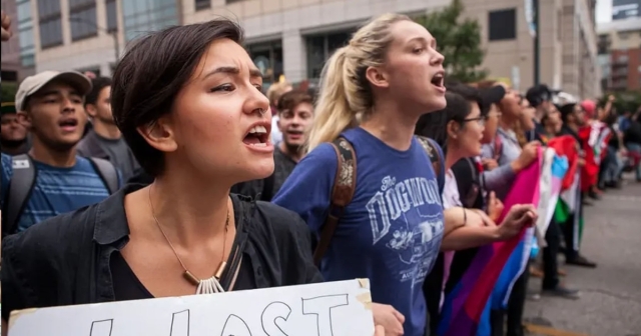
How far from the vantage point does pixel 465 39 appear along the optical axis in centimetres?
2009

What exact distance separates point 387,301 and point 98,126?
3021 mm

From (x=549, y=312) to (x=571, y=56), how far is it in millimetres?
33732

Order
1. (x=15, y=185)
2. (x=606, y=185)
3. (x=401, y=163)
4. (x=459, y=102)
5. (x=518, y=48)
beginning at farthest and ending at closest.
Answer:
1. (x=518, y=48)
2. (x=606, y=185)
3. (x=459, y=102)
4. (x=15, y=185)
5. (x=401, y=163)

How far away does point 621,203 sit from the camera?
34.4ft

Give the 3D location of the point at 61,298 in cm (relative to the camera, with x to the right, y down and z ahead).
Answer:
(-58, 29, 115)

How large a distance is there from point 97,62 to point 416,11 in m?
23.1

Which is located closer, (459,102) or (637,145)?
(459,102)

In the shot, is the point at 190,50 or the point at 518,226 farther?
the point at 518,226

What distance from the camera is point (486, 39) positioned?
89.8 ft

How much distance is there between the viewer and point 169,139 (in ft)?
4.06

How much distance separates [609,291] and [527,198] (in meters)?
2.70

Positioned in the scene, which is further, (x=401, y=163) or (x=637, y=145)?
(x=637, y=145)

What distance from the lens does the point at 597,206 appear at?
10266 mm

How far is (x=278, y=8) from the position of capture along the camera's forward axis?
30984 millimetres

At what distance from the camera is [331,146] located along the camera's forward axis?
6.61 feet

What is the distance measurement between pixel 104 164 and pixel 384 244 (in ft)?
5.71

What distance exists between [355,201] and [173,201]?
0.84m

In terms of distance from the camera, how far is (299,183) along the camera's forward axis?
1.94m

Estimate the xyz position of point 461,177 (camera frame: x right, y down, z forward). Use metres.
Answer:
(0.84, 0.06, 3.08)

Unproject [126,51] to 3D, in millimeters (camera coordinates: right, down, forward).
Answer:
(-474, -285, 1259)

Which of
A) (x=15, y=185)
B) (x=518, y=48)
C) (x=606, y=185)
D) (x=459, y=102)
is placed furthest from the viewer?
(x=518, y=48)

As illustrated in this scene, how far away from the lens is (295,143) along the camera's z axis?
3684mm
